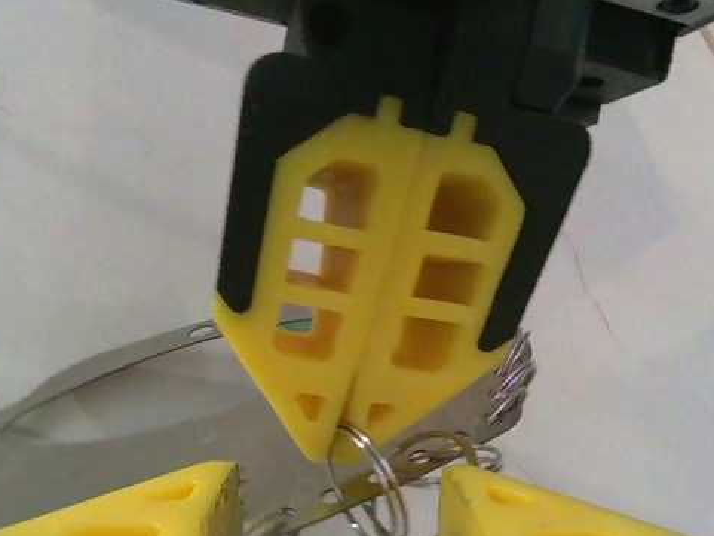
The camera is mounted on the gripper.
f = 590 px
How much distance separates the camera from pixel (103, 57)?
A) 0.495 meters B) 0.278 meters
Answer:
B
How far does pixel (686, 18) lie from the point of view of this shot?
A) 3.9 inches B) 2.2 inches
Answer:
A
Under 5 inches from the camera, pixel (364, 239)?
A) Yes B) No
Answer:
A
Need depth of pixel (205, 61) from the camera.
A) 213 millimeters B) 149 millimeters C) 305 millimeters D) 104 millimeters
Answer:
C
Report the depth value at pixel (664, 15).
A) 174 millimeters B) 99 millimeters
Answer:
B
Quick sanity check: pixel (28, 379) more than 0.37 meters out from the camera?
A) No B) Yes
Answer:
A
